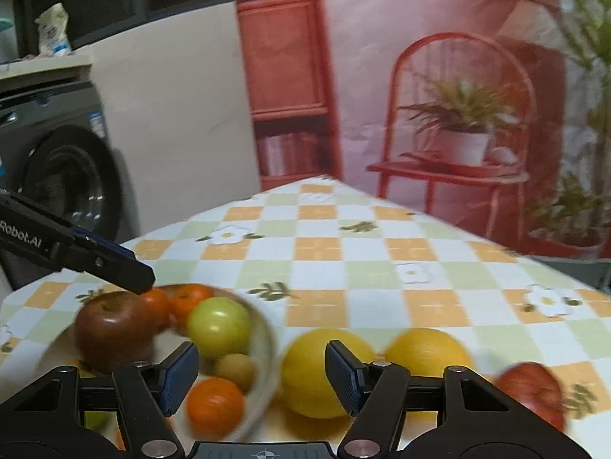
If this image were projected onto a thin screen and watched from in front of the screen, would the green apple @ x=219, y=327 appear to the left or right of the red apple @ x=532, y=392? Left.
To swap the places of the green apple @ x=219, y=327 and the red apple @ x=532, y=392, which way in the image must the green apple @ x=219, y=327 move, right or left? Right.
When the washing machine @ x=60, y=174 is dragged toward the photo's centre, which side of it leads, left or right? Right.
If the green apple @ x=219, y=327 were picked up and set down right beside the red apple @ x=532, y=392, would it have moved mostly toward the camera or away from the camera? Toward the camera.
